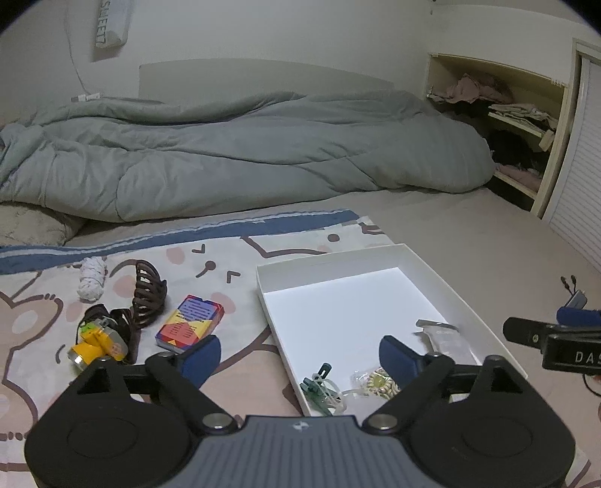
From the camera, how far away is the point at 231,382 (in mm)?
302

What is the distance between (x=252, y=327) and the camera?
14.80 inches

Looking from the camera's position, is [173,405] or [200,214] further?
[200,214]

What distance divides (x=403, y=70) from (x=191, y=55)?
1033mm

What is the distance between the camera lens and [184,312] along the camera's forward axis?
1.188 ft

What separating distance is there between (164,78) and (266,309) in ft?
3.383

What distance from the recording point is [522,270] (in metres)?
0.562

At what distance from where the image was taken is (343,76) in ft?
3.400

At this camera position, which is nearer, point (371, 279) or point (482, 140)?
point (371, 279)

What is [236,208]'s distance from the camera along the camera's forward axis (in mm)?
646

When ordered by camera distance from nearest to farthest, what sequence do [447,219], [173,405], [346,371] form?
[173,405] → [346,371] → [447,219]

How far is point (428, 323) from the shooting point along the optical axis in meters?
0.360

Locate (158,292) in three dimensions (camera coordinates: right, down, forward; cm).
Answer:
(-19.8, 2.5, 35.7)

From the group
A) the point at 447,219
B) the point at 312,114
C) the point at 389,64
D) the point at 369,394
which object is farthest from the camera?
the point at 389,64

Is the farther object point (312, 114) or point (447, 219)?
point (312, 114)

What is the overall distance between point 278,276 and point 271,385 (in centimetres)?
17.0

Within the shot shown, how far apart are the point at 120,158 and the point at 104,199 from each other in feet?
0.415

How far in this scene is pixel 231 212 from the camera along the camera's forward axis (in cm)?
64.8

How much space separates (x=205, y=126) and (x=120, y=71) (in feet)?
1.771

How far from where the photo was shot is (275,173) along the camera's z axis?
670 millimetres

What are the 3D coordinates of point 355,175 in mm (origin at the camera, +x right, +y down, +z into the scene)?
(161, -286, 765)

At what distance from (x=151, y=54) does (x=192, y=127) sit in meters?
0.484

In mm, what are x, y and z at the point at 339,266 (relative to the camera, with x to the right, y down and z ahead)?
(64, -13, 454)
